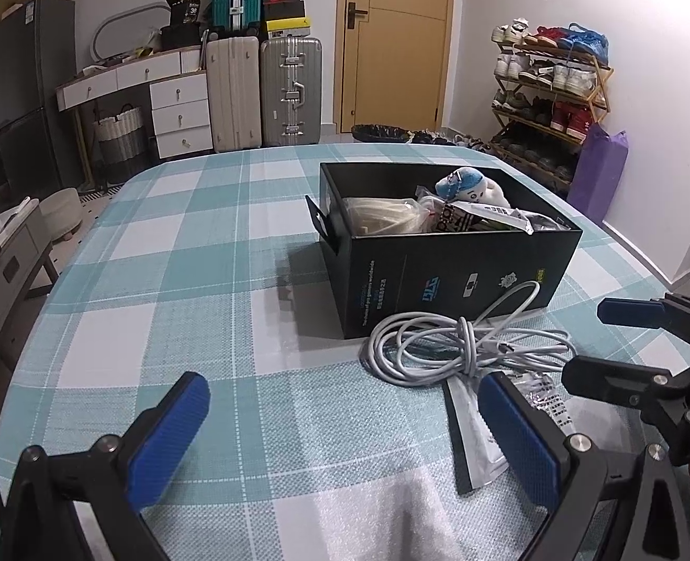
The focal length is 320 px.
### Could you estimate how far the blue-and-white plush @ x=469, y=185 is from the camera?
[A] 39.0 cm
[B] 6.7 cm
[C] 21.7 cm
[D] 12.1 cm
C

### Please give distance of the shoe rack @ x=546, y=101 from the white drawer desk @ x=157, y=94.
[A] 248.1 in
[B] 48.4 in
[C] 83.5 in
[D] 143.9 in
C

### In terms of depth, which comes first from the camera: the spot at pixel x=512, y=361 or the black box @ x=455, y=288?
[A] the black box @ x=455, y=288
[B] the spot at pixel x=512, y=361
B

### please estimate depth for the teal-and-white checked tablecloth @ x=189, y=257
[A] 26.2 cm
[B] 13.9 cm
A

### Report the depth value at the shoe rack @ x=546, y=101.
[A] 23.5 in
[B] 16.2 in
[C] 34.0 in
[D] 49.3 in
D

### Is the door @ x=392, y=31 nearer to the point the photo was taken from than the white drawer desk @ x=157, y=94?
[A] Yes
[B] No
B

